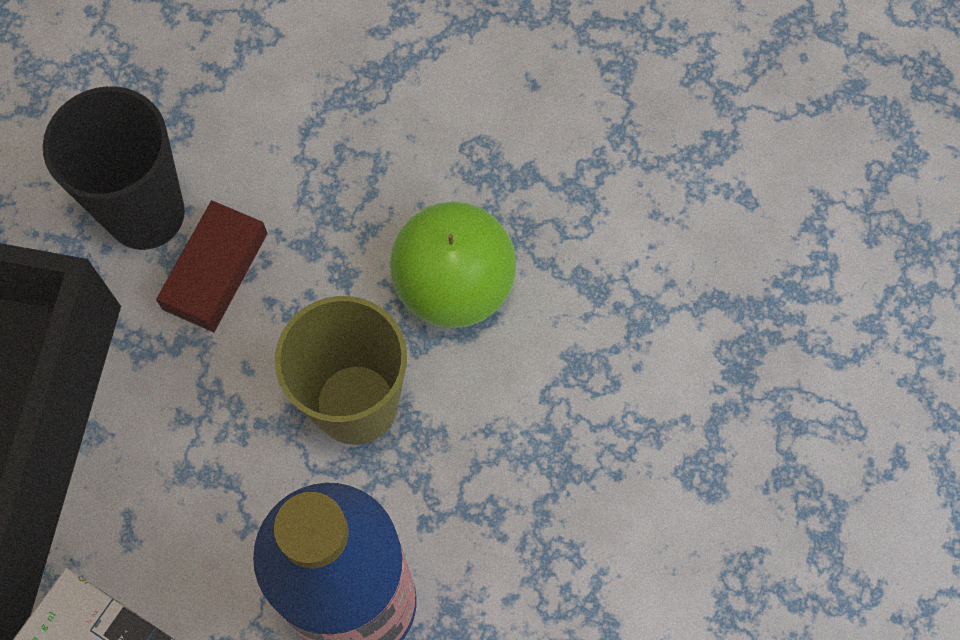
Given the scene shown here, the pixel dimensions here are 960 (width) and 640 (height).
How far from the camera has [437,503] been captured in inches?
32.76

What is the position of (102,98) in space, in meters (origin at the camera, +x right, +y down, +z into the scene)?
(-0.207, -0.122, 0.818)

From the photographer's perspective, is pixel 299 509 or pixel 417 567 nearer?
pixel 299 509

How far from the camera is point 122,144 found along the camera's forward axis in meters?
0.86

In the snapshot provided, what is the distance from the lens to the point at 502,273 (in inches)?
32.39

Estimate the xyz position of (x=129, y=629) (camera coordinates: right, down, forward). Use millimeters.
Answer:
(-173, 153, 737)

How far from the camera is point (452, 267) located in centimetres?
81.0

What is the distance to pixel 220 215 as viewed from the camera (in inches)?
34.31

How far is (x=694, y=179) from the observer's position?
2.938 feet

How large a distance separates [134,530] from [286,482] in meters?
0.09

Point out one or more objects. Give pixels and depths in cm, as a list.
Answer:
- block (212,266): 86.1 cm
- cup (114,158): 86.9 cm

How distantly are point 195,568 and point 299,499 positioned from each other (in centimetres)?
22.1

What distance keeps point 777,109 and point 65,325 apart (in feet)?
1.44

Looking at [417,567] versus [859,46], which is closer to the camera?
[417,567]

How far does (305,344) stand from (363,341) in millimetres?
36

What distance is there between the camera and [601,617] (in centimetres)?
81.0

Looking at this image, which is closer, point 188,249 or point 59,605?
point 59,605

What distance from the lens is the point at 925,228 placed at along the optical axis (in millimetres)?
883
